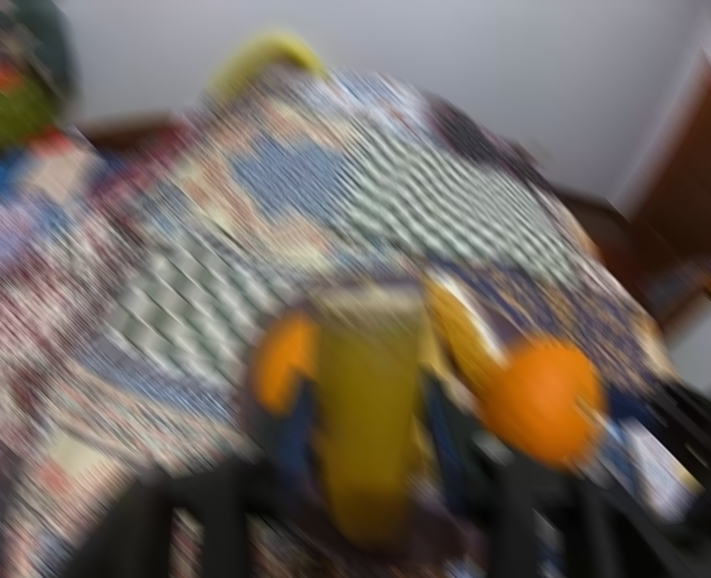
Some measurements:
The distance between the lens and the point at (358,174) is 0.343 m.
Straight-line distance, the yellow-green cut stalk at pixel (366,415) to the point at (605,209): 2.378 m.
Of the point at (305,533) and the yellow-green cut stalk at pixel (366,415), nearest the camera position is the yellow-green cut stalk at pixel (366,415).
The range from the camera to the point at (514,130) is 1.344 m.
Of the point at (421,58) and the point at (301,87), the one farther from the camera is the point at (421,58).
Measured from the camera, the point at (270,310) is 0.217 m away.
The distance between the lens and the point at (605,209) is 1.751 m.
